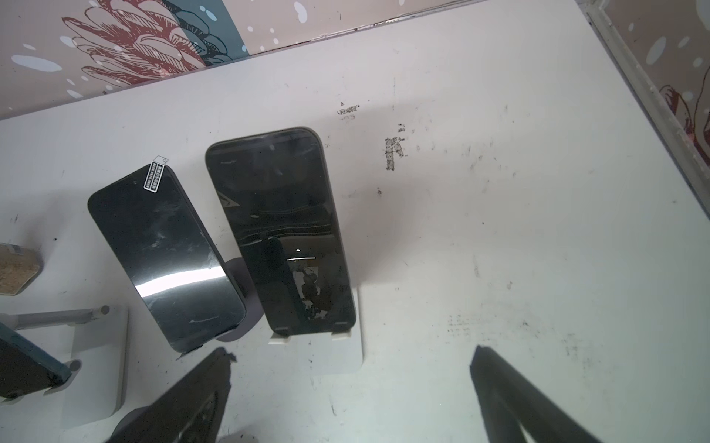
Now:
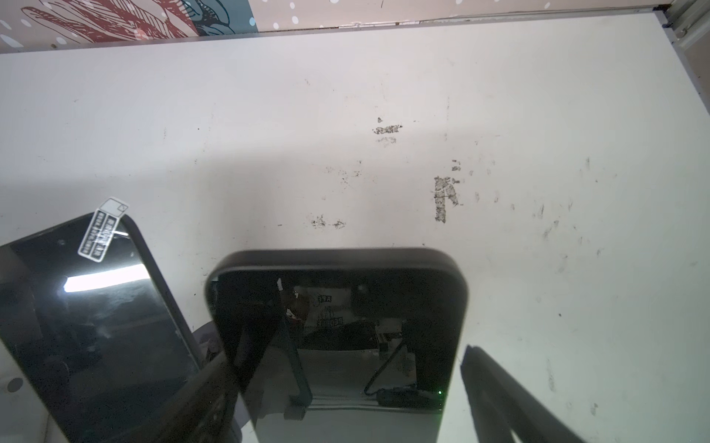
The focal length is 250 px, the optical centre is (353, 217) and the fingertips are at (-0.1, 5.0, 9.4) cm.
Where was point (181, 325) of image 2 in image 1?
[203, 229]
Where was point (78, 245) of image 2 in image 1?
[143, 183]
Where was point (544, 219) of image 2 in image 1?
[470, 156]
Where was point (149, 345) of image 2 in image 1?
[186, 242]
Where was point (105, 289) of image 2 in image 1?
[159, 208]
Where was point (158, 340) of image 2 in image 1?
[191, 238]
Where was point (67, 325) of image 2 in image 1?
[141, 231]
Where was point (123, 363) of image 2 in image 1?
[172, 254]
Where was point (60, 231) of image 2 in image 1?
[134, 175]
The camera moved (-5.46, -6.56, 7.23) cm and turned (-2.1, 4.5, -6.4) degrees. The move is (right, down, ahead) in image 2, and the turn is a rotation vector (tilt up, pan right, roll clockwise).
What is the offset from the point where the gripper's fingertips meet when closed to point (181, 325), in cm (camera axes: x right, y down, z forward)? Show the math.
Match in image 1: (203, 229)
Lens distortion: small
Without the rotation = (203, 229) rotated by (2.1, -4.5, 6.4) degrees = (175, 201)
Shift in y = 201 - 325 = -124 px
Pixels from centre = 201 - 217 = -16 px
Depth = (focal length * move down - pixels from centre * move ahead) / shift = (250 * (-6.56) - (-16) * 7.23) / (-124) = (-1640 - (-115.68)) / (-124) = -1524.32 / (-124) = 12.3 cm
Right of the camera ≈ -8.5 cm
Down from the camera ≈ 5.0 cm
From the fingertips = (right, down, depth) - fingertips = (-8.5, 5.0, 12.3) - (-0.1, 5.0, 9.4) = (-8.4, 0.0, 2.9) cm
If I closed now, would that point be between the fingertips? no
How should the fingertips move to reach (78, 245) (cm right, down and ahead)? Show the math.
Match in image 1: (143, 183)
Lens distortion: small
Without the rotation = (143, 183) rotated by (2.1, -4.5, 6.4) degrees = (111, 144)
Shift in y = 144 - 245 = -101 px
Pixels from centre = 144 - 217 = -73 px
Depth = (focal length * move down - pixels from centre * move ahead) / shift = (250 * (-6.56) - (-73) * 7.23) / (-101) = (-1640 - (-527.79)) / (-101) = -1112.21 / (-101) = 11.0 cm
Right of the camera = (x - centre x) * depth / focal length = (78 - 353) * 11.0 / 250 = -12.1 cm
Down from the camera = (y - centre y) * depth / focal length = (245 - 217) * 11.0 / 250 = 1.2 cm
From the fingertips = (right, down, depth) - fingertips = (-12.1, 1.2, 11.0) - (-0.1, 5.0, 9.4) = (-12.0, -3.8, 1.6) cm
If I closed now, would that point be between the fingertips? no
